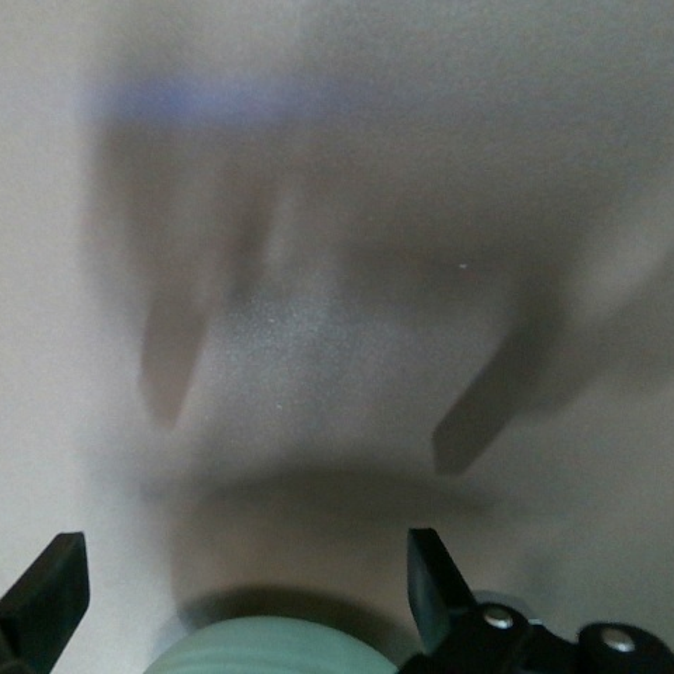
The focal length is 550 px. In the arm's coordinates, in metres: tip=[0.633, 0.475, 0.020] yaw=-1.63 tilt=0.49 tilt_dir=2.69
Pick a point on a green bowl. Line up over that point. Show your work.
Green bowl: at (270, 648)
Going straight down, the gripper lands at: (263, 488)
Gap right in the image: about 0.007 m
Gap up in the image: about -0.049 m
Image right, in the arm's axes = (cos(yaw), sin(yaw)) = (cos(-1.63), sin(-1.63)) = (-0.059, -0.998)
Image up, in the arm's axes = (-sin(yaw), cos(yaw)) = (0.998, -0.059)
Move = gap right * image right + gap up * image up = 0.007 * (-0.059, -0.998) + (-0.049) * (0.998, -0.059) = (-0.049, -0.004) m
Target = tip + move = (0.633, 0.475) + (-0.049, -0.004) = (0.584, 0.471) m
Distance to move = sqrt((-0.049)^2 + (-0.004)^2) = 0.049 m
Lined up before moving (within 0.02 m)? 0.049 >= 0.02, so no
